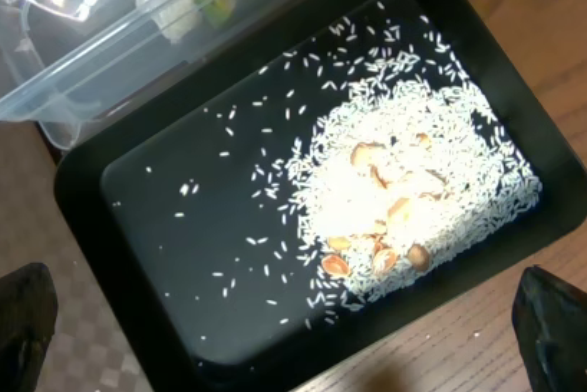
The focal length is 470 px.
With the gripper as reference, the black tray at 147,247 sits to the left.
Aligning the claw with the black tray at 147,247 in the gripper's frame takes 0.090 metres to the left and 0.128 metres down.
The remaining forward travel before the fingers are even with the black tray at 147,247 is 0.182 metres.
